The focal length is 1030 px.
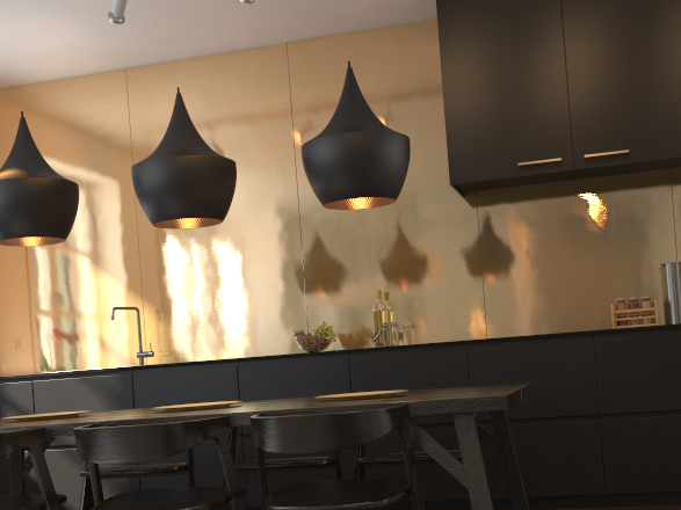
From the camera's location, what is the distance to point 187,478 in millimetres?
5565

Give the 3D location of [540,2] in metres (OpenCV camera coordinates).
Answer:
(1.04, -1.31, 5.53)

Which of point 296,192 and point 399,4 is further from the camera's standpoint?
point 296,192

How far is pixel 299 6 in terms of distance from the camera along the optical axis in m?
5.78

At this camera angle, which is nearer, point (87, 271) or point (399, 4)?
point (399, 4)

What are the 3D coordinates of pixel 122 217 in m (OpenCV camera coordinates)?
(-1.39, -0.24, 6.57)

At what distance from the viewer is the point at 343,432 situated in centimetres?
299

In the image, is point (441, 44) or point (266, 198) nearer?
point (441, 44)

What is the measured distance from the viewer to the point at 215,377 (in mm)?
5574

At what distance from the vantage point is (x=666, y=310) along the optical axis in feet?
18.2

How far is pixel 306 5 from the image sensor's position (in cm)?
577

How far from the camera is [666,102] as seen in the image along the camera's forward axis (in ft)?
17.5

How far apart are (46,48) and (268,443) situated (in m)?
3.87

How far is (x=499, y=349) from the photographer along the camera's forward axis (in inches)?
205

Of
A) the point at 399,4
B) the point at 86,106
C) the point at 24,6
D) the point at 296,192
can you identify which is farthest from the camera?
the point at 86,106

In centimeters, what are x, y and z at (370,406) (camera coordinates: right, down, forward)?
(10, 48, 324)

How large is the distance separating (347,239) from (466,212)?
0.73m

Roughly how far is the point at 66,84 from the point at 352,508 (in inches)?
179

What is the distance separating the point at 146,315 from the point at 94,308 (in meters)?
0.37

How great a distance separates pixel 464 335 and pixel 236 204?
1.63 metres

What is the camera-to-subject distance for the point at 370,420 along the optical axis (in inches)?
118

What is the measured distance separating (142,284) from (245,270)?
696 millimetres

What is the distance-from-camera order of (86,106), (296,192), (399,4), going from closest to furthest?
(399,4)
(296,192)
(86,106)
